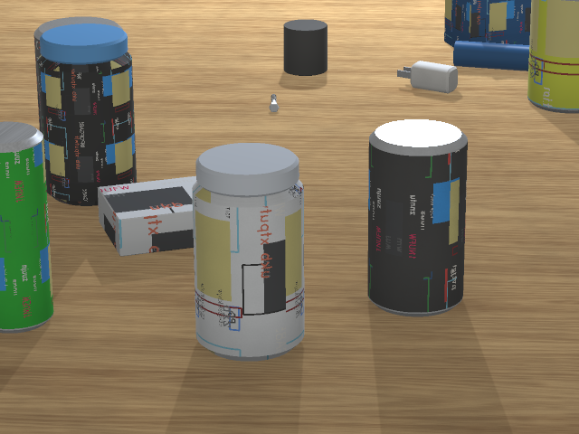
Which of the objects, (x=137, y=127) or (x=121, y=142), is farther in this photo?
(x=137, y=127)

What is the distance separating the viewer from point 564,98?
1666 mm

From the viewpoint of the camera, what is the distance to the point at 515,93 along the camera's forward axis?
173.2 cm

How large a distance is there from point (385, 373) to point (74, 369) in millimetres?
199

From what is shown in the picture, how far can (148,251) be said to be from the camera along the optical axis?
1.370 m

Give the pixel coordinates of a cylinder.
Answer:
(305, 47)

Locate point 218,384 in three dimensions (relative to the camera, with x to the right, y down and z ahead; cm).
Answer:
(-4.5, 10.5, 116.7)

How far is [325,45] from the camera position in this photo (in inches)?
70.47

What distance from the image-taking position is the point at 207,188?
116.4 centimetres

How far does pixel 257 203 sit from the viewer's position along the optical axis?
3.789 ft

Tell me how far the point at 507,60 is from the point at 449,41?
0.370ft

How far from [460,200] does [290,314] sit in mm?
145

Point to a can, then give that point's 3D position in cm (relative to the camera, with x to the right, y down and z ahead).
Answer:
[416, 217], at (8.4, 0.0, 123.1)

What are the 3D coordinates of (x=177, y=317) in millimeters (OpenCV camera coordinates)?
(-76, 69, 1263)

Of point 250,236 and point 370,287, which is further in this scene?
point 370,287

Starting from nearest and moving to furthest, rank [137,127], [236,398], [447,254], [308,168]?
[236,398] < [447,254] < [308,168] < [137,127]

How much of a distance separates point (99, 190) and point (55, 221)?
4.7 centimetres

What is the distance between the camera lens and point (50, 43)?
142.4 cm

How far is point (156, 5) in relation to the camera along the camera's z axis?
2.042m
